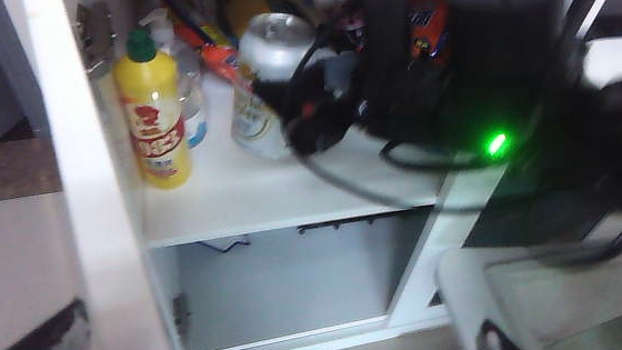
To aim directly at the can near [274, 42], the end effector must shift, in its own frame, down.
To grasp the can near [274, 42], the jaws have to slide left.
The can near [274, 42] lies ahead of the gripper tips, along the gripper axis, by 13.0 in.
